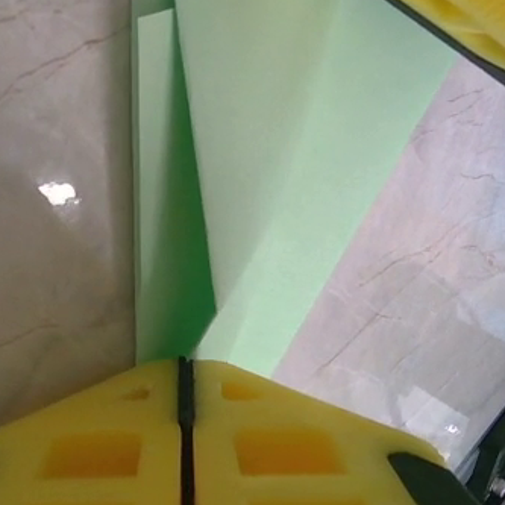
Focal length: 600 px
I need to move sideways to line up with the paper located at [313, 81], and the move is 2.1 cm right.
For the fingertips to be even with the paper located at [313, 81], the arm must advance 2.7 cm.
